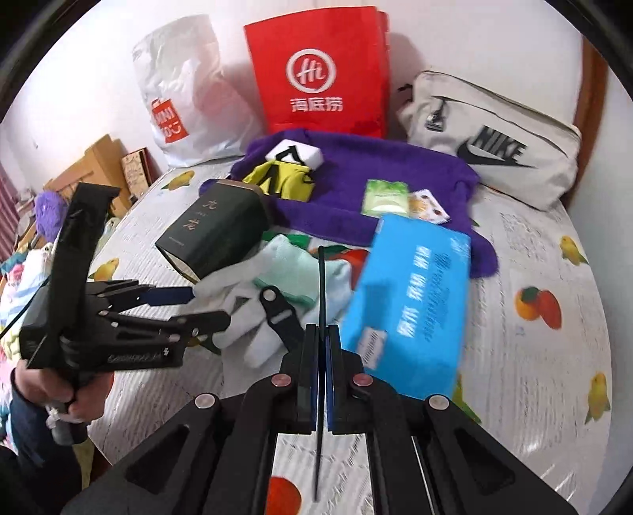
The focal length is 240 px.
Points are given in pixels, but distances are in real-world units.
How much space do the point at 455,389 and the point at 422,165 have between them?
1.066 ft

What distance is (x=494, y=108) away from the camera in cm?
24.6

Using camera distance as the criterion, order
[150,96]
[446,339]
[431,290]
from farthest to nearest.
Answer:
[150,96] > [431,290] > [446,339]

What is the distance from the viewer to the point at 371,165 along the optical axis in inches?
14.40

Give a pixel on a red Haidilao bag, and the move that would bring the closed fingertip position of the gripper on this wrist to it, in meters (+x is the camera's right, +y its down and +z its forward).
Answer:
[316,71], offset (-0.010, -0.358, 0.171)

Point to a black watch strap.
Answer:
(321, 277)

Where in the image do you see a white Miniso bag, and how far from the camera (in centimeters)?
[178,99], 29.5 centimeters

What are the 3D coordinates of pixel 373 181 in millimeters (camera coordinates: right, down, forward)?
(67, -114, 297)

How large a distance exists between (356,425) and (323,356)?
43 millimetres

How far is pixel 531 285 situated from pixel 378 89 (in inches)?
14.06

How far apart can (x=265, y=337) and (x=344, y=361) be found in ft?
0.438

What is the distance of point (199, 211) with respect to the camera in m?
0.242

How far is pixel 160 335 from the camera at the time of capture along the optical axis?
12.5cm

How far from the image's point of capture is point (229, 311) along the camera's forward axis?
217 millimetres

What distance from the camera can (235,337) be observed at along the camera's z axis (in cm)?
20.2

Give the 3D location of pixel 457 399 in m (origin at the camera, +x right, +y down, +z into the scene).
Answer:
(0.116, 0.111, 0.163)

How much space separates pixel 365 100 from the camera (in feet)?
1.056

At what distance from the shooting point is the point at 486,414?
147 mm

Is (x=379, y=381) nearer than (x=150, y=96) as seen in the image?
Yes

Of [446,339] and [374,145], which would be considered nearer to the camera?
[446,339]

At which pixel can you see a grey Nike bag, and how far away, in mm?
(494, 143), 269 mm
